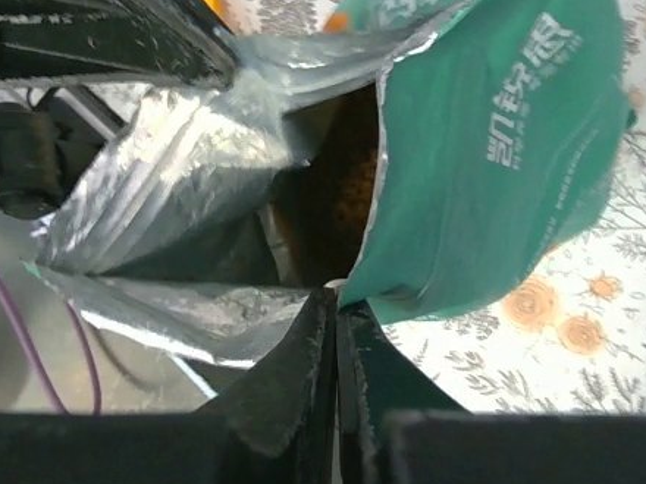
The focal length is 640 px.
closer to viewer the surface at [204, 90] vs the surface at [294, 409]: The surface at [294, 409].
the surface at [5, 272] distance from viewpoint: 69.8 cm.
est. distance the surface at [78, 339] to the surface at [5, 272]: 12.3 cm.
depth to the surface at [162, 167]: 18.0 cm.
shallower of the surface at [159, 333] and the surface at [78, 339]: The surface at [159, 333].
the surface at [162, 167] to the surface at [204, 90] dist: 2.8 cm.
